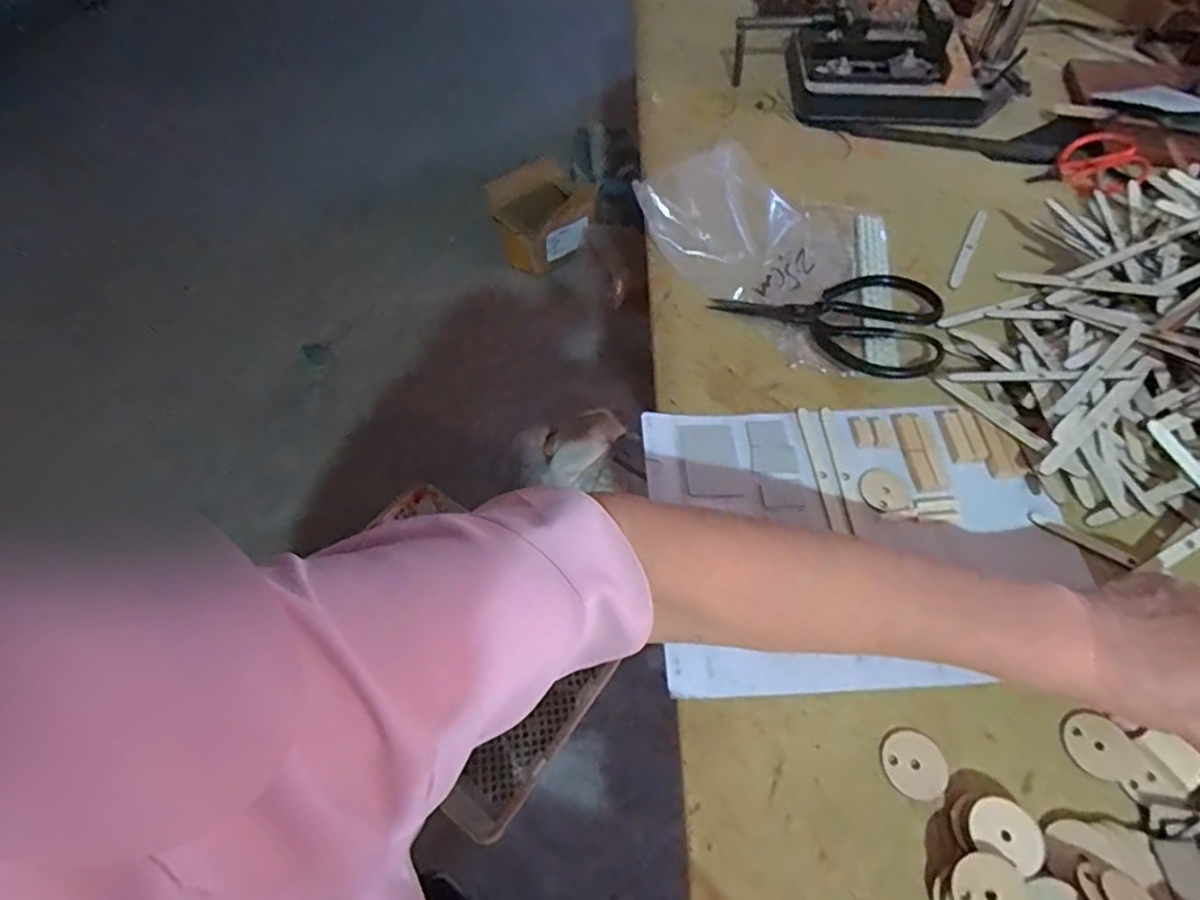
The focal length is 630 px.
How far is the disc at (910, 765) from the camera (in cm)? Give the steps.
Edges: (914, 729), (914, 800)
Real size: about 3.9 cm
Size in the image = 800 - 729 = 71 px
Depth = focal length * real size / size in the image = 630 * 3.9 / 71 = 34.6 cm
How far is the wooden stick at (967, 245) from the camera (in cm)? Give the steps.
Edges: (983, 210), (951, 289)
Real size: about 7.9 cm
Size in the image = sqrt((983 - 951)^2 + (289 - 210)^2) = 85 px
Depth = focal length * real size / size in the image = 630 * 7.9 / 85 = 58.6 cm
